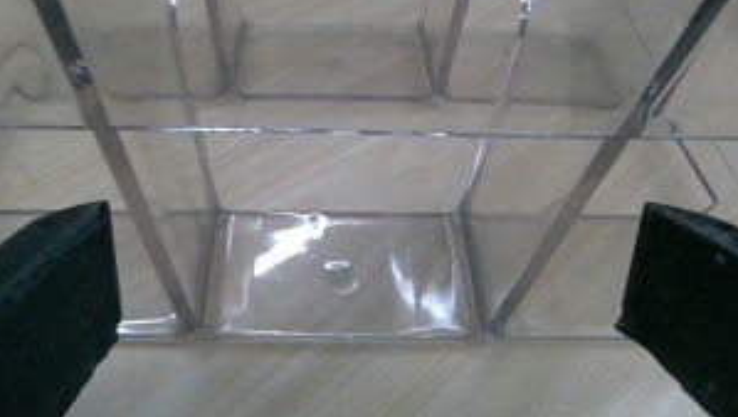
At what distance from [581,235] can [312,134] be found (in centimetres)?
9.7

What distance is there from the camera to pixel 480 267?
0.553 feet

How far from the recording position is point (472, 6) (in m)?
0.26

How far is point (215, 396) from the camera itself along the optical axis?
0.14 metres

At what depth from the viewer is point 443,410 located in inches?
5.56

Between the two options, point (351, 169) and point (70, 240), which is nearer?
point (70, 240)

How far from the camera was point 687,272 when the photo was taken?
0.08 metres

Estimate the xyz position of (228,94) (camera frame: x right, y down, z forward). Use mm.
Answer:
(-56, -45, 208)

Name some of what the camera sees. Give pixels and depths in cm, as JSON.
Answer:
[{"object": "rack", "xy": [336, 196], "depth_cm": 18.1}]

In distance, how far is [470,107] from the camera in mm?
213

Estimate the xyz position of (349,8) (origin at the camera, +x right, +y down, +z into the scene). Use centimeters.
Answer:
(-1.0, -9.5, 25.1)

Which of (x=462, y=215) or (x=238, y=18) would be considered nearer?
(x=462, y=215)

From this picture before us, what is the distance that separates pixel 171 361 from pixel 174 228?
4.3 cm

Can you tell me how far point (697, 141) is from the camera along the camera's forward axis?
0.688ft

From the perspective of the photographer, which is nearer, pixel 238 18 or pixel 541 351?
pixel 541 351

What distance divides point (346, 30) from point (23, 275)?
0.660 feet

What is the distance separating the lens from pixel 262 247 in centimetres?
16.6

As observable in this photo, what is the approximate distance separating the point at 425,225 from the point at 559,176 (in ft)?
0.18
